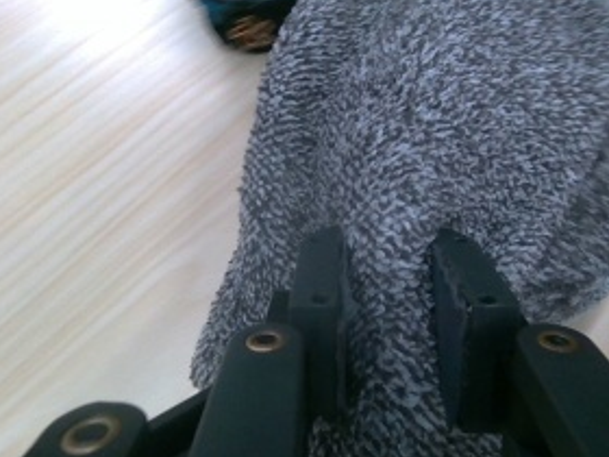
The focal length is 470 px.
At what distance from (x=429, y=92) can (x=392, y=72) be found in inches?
0.46

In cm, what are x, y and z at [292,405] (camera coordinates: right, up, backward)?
(-0.1, -2.1, -5.7)

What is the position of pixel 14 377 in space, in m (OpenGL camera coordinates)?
(-0.094, -0.048, -0.159)

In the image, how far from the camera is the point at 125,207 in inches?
7.09

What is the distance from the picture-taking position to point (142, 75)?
0.204 m

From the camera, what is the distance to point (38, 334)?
6.44 inches

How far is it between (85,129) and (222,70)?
0.060 meters

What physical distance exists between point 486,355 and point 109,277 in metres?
0.137

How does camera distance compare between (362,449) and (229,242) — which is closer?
(362,449)

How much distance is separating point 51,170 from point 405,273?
0.517ft

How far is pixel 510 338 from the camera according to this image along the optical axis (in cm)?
7.0

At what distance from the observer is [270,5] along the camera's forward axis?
182mm

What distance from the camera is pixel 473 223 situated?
92mm

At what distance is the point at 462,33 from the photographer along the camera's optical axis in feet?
0.346

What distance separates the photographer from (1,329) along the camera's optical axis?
0.542ft

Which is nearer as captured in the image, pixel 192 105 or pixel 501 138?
pixel 501 138

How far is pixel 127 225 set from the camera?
0.177 meters

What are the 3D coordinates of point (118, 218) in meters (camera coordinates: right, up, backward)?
(-0.068, 0.003, -0.179)

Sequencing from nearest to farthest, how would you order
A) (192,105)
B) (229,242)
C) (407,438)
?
(407,438), (229,242), (192,105)

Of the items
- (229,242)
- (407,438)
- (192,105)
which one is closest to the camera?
(407,438)

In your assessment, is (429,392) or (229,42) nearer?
(429,392)

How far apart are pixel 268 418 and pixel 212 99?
16.3 cm
